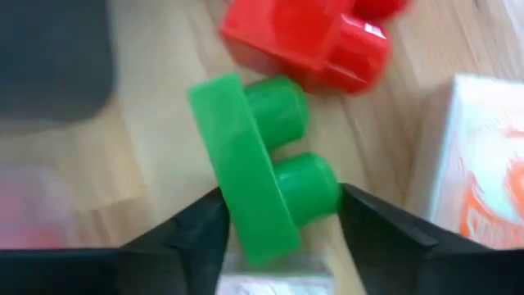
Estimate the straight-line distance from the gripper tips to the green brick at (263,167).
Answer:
3.2 centimetres.
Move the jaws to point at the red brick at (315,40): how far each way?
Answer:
Right by 0.6 centimetres and up by 5.9 centimetres.
